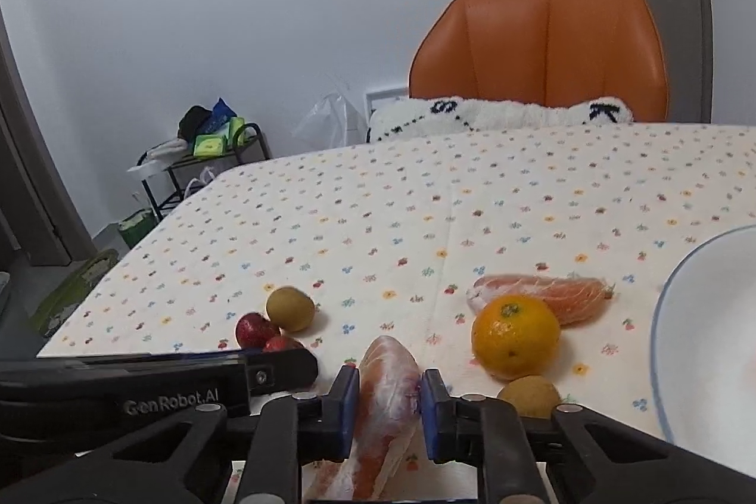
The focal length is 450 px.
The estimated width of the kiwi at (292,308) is 3 cm.
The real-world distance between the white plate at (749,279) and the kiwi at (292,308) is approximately 25 cm.
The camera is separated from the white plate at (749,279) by 17 cm.
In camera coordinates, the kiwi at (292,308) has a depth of 24 cm.
